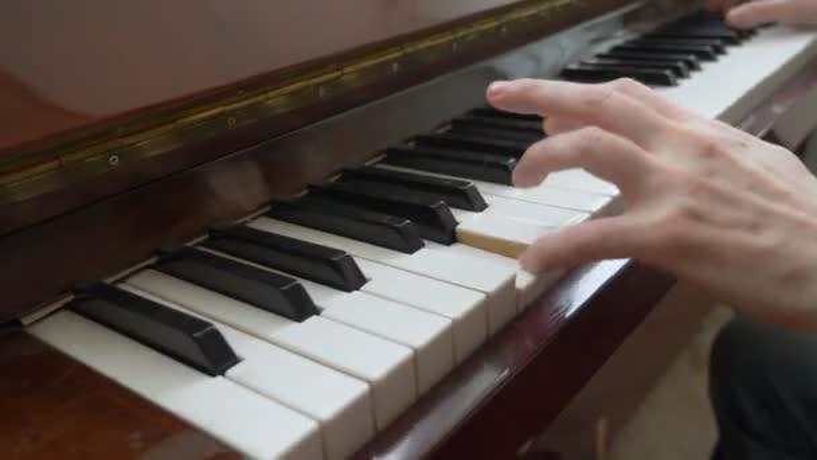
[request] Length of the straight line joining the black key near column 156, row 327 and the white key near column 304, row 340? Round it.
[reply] 3 inches
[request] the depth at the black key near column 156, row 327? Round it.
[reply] 20 inches
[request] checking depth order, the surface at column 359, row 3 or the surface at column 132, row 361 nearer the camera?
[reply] The surface at column 132, row 361
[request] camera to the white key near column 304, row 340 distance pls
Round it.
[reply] 19 inches
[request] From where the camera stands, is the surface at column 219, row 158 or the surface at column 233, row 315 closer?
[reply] The surface at column 233, row 315
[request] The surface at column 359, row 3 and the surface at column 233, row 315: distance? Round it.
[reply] 9 inches
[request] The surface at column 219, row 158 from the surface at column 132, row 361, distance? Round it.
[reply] 6 inches
